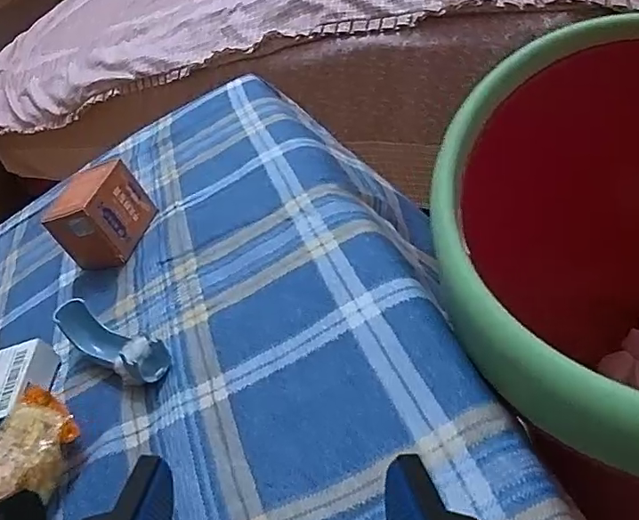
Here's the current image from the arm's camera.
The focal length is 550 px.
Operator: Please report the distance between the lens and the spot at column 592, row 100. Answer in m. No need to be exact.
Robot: 0.26 meters
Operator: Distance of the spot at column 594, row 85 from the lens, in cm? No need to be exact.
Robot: 26 centimeters
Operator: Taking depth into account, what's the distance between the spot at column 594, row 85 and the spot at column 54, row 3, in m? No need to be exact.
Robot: 2.30 meters
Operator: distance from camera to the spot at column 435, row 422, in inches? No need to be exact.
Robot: 6 inches
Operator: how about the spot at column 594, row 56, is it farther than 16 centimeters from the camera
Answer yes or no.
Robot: yes
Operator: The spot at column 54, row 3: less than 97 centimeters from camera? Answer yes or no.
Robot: no
